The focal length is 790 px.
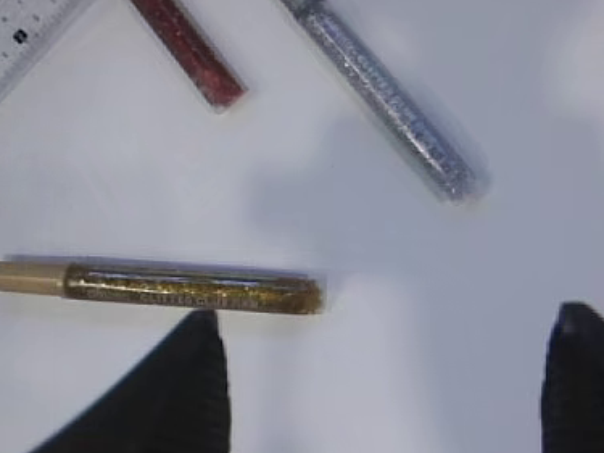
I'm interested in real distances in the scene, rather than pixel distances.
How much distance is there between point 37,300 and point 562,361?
265 mm

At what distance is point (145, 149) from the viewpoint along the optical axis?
32.8 cm

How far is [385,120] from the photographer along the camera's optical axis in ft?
0.984

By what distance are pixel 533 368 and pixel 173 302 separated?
0.137m

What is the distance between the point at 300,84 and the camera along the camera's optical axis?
12.49 inches

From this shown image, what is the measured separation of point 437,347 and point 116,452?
0.743ft

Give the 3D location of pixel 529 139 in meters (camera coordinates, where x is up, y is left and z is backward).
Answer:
(0.033, -0.088, -0.297)

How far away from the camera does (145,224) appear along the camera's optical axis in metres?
0.325

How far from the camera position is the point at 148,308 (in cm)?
32.2

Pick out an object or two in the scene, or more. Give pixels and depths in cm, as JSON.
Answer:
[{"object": "gold pen", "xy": [153, 286], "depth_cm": 31.0}, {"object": "silver pen", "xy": [371, 74], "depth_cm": 30.0}]

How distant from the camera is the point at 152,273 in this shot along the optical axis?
0.315 meters

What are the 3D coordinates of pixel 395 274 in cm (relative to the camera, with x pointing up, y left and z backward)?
(-1.9, -3.6, -30.3)

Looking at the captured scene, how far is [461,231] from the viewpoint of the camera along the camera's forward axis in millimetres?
300

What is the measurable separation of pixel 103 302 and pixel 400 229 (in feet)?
0.392

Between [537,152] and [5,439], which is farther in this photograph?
[5,439]

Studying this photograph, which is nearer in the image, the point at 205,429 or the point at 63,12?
the point at 205,429

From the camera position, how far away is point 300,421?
0.307 m

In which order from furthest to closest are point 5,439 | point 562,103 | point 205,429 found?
1. point 5,439
2. point 562,103
3. point 205,429
